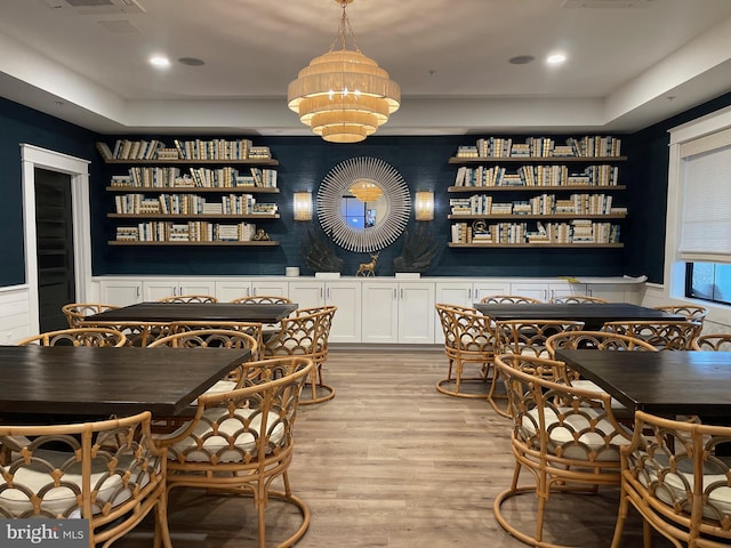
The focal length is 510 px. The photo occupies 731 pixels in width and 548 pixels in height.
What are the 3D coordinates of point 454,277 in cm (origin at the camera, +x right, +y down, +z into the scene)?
(110, 5, 638)

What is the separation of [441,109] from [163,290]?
4021 mm

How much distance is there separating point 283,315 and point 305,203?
280 cm

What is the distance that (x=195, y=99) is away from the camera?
6.04m

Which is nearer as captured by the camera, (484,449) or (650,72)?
(484,449)

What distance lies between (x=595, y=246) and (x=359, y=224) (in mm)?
2980

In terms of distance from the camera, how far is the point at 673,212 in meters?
5.41

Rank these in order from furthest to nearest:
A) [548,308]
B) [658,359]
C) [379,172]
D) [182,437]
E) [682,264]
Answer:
1. [379,172]
2. [682,264]
3. [548,308]
4. [658,359]
5. [182,437]

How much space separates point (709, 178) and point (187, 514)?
17.1 ft

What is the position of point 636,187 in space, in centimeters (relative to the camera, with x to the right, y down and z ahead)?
(337, -107, 637)

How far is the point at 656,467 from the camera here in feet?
5.87

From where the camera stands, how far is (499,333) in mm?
3926

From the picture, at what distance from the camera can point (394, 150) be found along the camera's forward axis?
6691 mm

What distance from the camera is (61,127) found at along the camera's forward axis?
571 centimetres

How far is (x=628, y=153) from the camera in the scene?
648 centimetres

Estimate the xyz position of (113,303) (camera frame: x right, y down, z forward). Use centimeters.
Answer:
(-313, 36, 639)

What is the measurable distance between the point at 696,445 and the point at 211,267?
6.15 meters

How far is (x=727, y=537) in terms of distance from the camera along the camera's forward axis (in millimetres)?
1589

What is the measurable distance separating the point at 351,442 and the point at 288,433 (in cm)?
133

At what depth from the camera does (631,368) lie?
7.75 ft

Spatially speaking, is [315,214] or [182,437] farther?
[315,214]

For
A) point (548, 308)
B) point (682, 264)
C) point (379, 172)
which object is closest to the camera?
point (548, 308)

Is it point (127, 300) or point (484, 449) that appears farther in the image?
point (127, 300)
